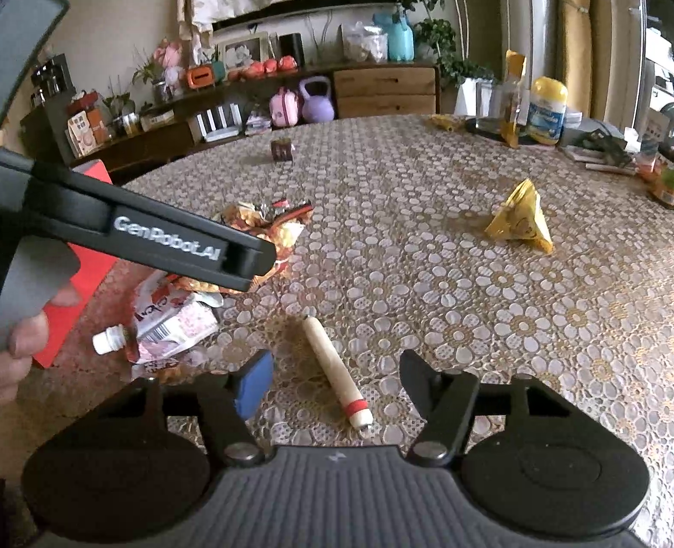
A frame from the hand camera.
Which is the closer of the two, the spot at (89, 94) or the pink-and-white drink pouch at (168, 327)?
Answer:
the pink-and-white drink pouch at (168, 327)
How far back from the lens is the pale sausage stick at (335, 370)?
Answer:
~178 mm
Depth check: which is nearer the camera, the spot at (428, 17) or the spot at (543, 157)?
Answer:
the spot at (543, 157)
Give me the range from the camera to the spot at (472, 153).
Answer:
~404 mm
